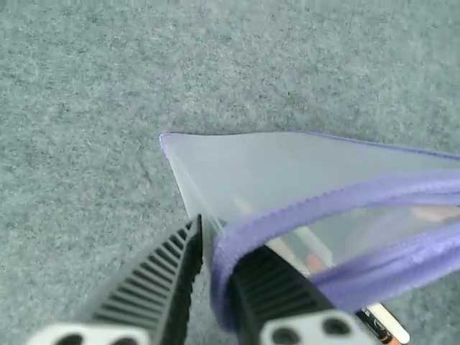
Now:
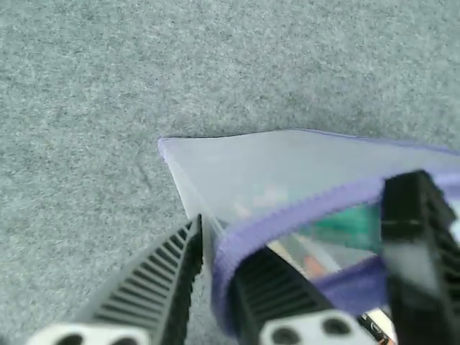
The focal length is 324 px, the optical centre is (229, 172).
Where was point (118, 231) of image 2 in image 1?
[118, 225]
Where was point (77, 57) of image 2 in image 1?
[81, 56]
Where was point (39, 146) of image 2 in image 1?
[41, 142]
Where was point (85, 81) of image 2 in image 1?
[88, 80]
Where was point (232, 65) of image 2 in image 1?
[232, 66]
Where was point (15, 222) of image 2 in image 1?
[14, 216]
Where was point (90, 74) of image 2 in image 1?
[93, 73]
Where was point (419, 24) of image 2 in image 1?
[411, 31]
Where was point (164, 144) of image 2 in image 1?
[165, 139]
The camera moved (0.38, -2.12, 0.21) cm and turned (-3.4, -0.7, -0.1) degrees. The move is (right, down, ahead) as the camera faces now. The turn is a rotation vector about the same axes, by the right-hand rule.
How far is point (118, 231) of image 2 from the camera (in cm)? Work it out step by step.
Match in image 1: (118, 225)
Lens distortion: small
Without the rotation = (118, 225) rotated by (3.4, 0.7, 0.1) degrees = (123, 205)
Shift in y = 205 - 231 = -26 px
Pixels from centre = 205 - 172 = 33 px
Depth = (focal length × move down - pixels from centre × move ahead) / shift = (324 × (-2.12) - 33 × 0.21) / (-26) = (-686.88 - 6.93) / (-26) = -693.81 / (-26) = 26.7 cm
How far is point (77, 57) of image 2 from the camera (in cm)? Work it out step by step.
Match in image 1: (81, 56)
Lens distortion: small
Without the rotation = (81, 56) rotated by (3.4, 0.7, 0.1) degrees = (83, 34)
Shift in y = 34 - 57 = -23 px
Pixels from centre = 34 - 172 = -138 px
Depth = (focal length × move down - pixels from centre × move ahead) / shift = (324 × (-2.12) - (-138) × 0.21) / (-23) = (-686.88 - (-28.98)) / (-23) = -657.9 / (-23) = 28.6 cm
